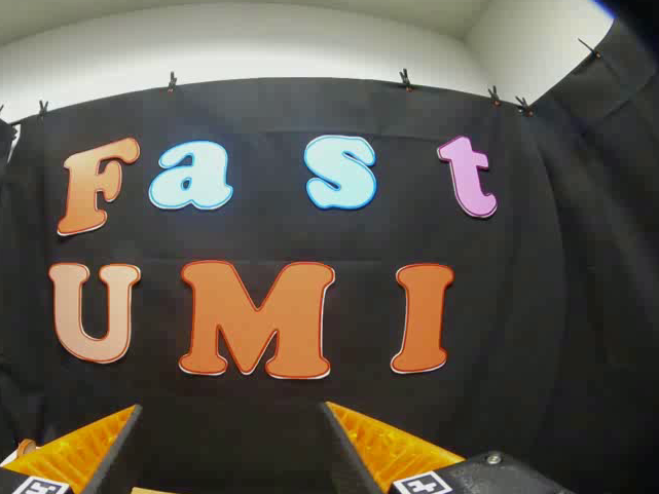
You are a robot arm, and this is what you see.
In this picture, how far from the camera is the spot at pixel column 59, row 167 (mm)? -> 767 mm
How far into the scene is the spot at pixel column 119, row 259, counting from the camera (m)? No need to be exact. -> 0.74 m
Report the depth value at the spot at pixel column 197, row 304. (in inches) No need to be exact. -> 29 in
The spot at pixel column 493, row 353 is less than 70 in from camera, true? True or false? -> true
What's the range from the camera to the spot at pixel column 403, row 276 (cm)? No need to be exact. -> 81 cm
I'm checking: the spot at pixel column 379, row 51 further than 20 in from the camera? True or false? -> true
